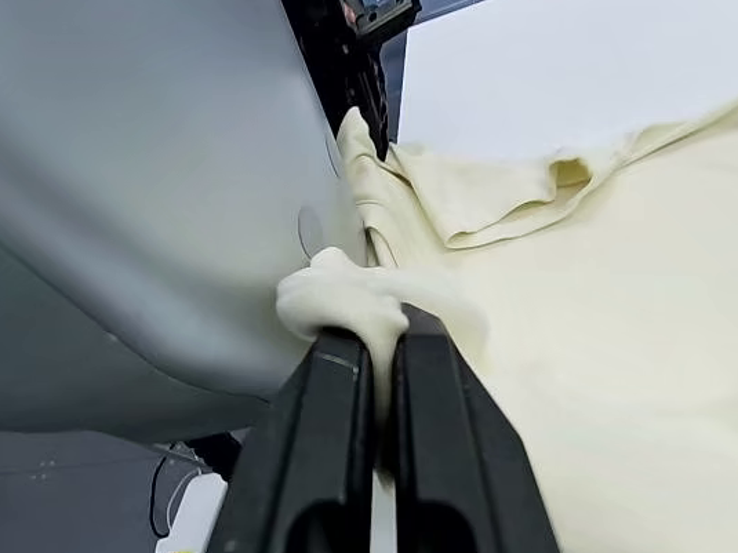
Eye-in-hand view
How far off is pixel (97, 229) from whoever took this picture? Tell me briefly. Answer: Pixel (97, 229) sits about 10.0cm away.
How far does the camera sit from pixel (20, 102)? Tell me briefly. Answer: The camera is 9.1cm from pixel (20, 102).
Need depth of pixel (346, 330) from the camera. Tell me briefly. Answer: Roughly 7.8cm.
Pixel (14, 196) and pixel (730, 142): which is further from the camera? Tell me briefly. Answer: Pixel (730, 142) is farther.
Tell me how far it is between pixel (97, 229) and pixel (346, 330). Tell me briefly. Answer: It comes to 6.6cm.
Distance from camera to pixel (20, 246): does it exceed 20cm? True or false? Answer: false
